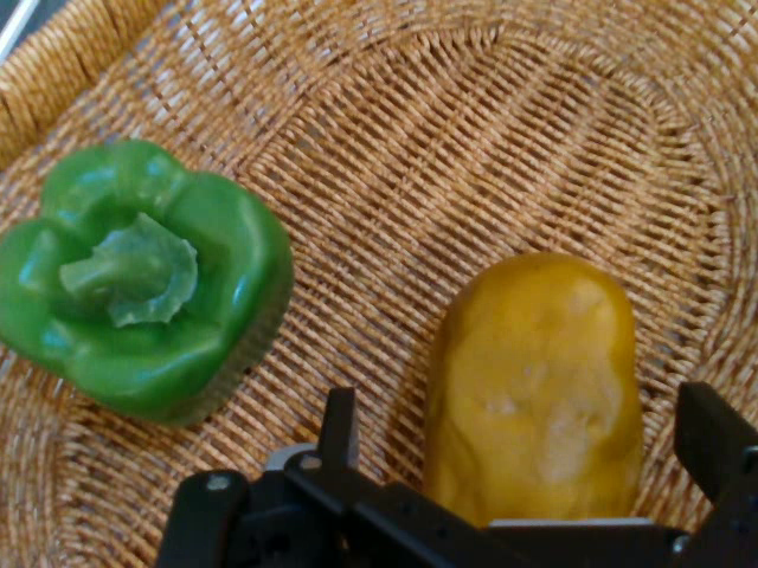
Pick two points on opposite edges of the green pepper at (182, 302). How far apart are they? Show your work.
True size ~ 7.6 cm
Edge pixels: (40, 215), (264, 353)
Size in the image = sqrt((264 - 40)**2 + (353 - 215)**2) = 263 px
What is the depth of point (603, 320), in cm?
19.4
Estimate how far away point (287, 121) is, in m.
0.279
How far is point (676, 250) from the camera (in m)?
0.253
